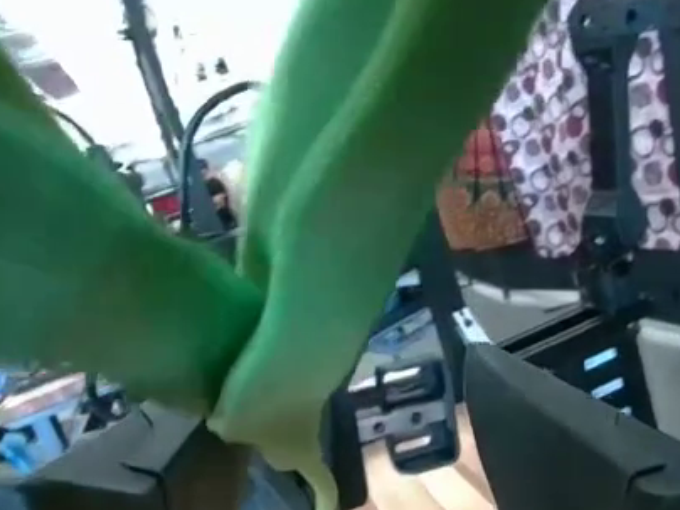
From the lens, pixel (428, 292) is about 0.667 m away.
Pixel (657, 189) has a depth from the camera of 2.312 m.
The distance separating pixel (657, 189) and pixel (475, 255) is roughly 1.396 m.
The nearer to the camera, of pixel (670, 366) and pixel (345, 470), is pixel (345, 470).
